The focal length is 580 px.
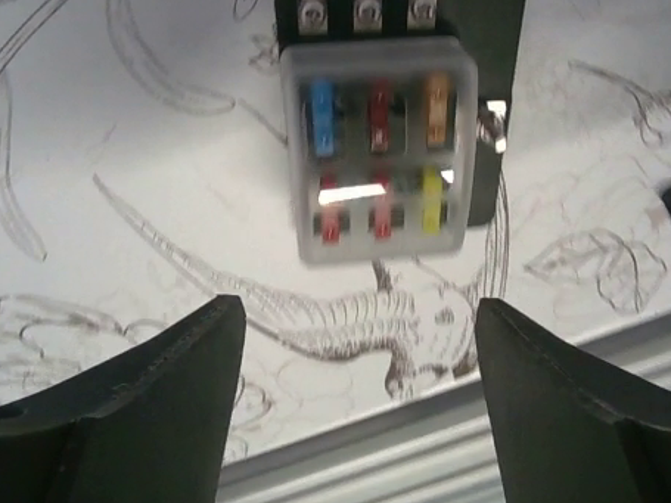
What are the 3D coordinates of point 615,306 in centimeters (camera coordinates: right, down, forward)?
(12.3, 2.4, 24.6)

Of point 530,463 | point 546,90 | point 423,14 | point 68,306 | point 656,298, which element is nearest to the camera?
point 530,463

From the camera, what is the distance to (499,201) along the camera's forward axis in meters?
0.206

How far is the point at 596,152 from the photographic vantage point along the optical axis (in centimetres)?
19.7

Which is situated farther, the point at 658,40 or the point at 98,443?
the point at 658,40

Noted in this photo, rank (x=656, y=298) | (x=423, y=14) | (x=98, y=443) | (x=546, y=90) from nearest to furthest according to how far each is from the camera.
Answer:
(x=98, y=443) → (x=423, y=14) → (x=546, y=90) → (x=656, y=298)

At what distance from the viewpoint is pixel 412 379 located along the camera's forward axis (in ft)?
0.862

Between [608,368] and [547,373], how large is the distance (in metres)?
0.010

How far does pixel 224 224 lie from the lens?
201 millimetres

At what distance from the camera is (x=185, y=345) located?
0.351ft

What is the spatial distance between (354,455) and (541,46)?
21.3cm

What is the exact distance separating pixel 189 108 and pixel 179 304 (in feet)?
0.262

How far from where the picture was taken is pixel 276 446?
11.19 inches

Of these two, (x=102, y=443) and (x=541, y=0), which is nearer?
(x=102, y=443)

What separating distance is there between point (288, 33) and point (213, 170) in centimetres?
5.2

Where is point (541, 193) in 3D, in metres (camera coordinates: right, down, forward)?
(0.075, -0.021, 0.206)

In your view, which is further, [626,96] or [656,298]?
[656,298]

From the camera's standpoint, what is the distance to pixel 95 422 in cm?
7.1

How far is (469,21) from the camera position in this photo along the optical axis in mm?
161

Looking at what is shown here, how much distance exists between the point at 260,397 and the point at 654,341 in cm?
18.4

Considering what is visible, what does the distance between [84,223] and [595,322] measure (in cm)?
21.1

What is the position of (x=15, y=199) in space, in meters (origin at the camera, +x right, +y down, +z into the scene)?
(-0.102, -0.017, 0.188)

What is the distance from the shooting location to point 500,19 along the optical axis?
0.534ft
